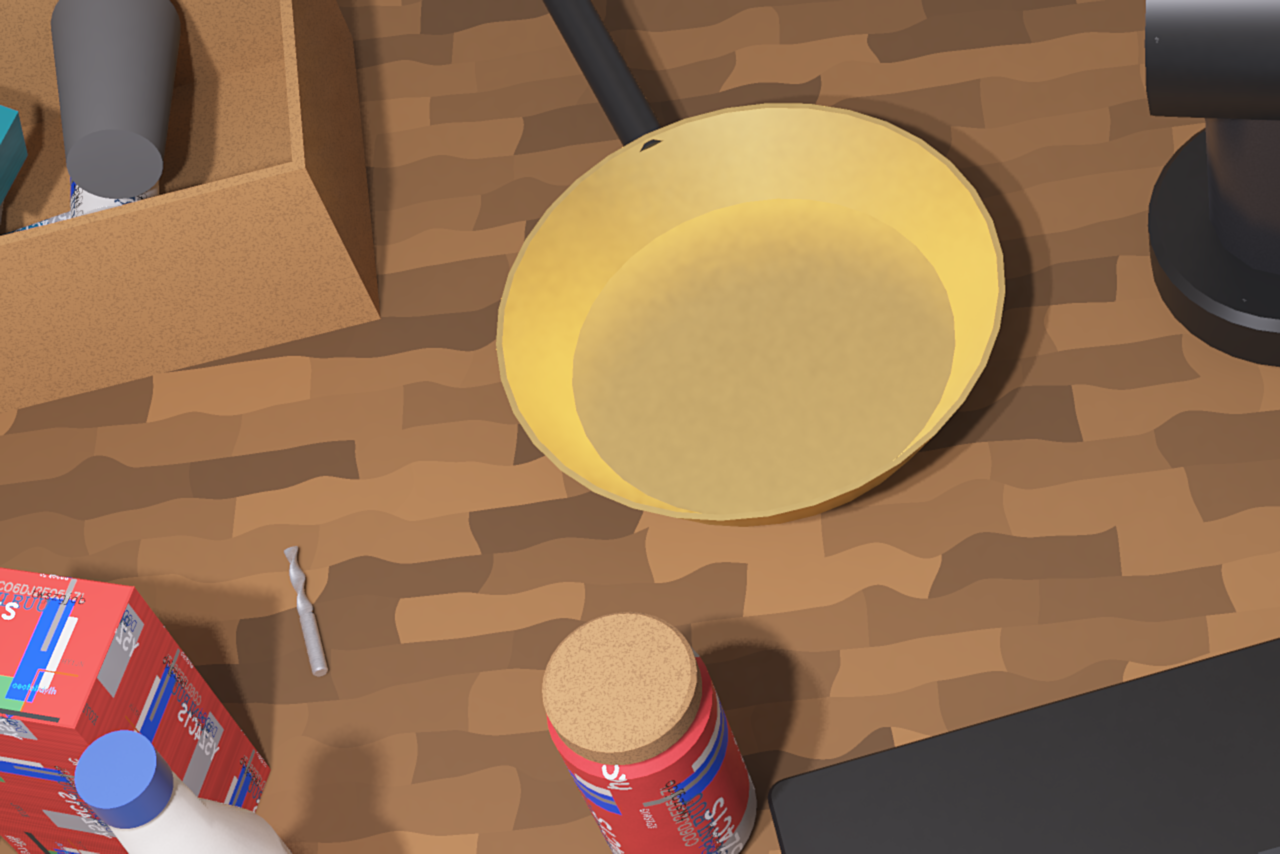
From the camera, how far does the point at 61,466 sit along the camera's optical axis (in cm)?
126.0

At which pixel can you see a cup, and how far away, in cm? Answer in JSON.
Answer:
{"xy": [115, 90], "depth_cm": 125.3}

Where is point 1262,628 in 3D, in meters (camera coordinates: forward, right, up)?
(1.069, 0.265, -0.086)

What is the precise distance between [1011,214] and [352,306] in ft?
1.080

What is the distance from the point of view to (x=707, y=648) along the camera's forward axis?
1122 millimetres

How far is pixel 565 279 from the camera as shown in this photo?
4.034ft

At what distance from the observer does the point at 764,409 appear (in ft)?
3.880

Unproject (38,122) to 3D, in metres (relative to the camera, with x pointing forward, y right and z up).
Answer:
(1.396, -0.334, 0.169)

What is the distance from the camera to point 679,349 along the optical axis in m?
1.213

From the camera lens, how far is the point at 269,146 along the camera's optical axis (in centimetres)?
134.9

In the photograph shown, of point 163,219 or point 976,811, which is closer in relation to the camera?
point 976,811

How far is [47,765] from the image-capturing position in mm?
1013

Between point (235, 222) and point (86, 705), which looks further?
point (235, 222)

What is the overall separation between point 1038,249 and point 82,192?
1.601 feet

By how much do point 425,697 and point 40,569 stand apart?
0.723 ft

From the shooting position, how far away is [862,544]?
1.135 meters

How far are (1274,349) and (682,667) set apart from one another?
333 mm

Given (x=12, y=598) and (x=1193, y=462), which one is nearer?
(x=12, y=598)
